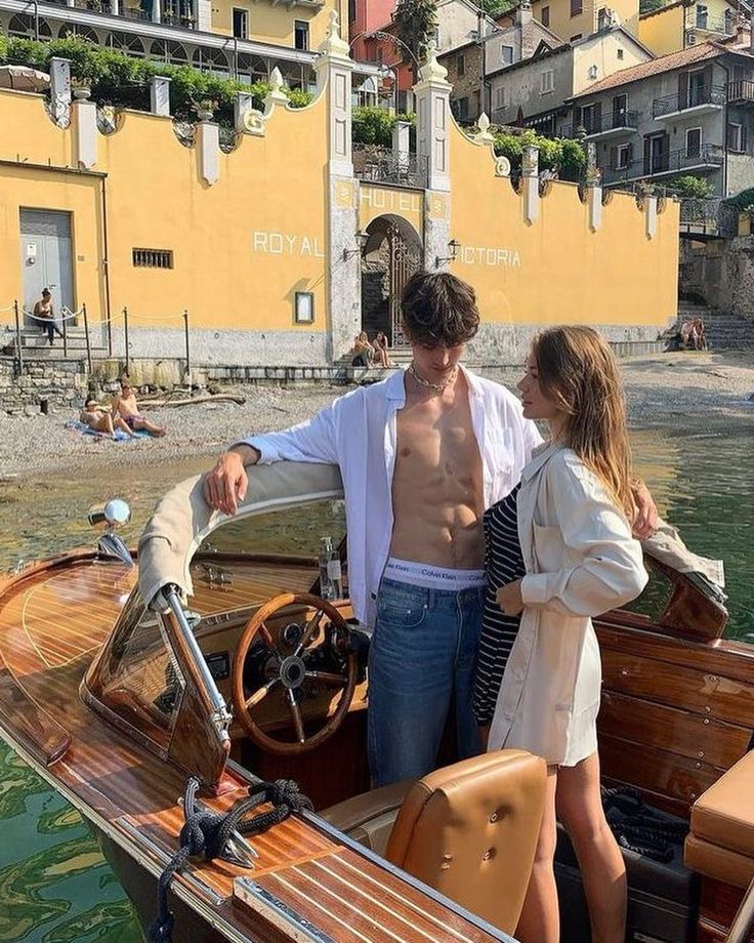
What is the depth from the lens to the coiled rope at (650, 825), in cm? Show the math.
Edge pixels: (602, 803), (682, 849)
Actual size across the view ≈ 30.4 cm
Size in pixels = √((682 - 602)² + (849 - 803)²) = 92 px
Focal length ≈ 950 px
Depth = focal length × actual size / size in pixels = 950 × 30.4 / 92 = 313.9 cm
